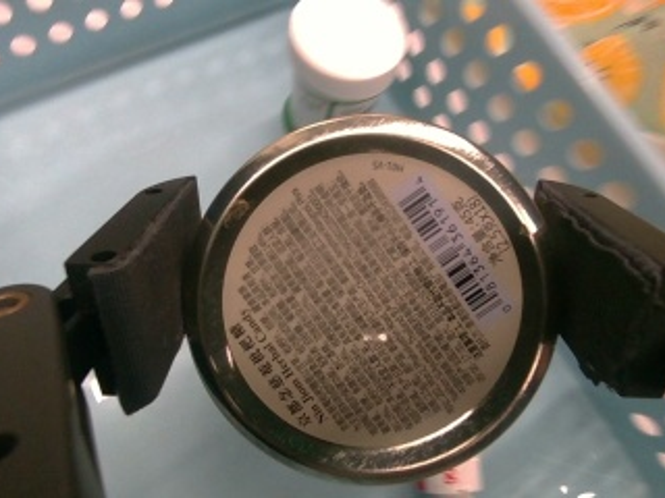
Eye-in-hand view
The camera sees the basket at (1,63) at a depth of 178 millimeters.
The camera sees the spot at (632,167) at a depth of 121 millimeters.
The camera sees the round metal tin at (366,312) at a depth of 73 millimeters.
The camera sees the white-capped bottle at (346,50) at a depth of 150 millimeters.
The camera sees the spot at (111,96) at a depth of 197 millimeters.
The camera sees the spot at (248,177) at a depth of 73 millimeters.
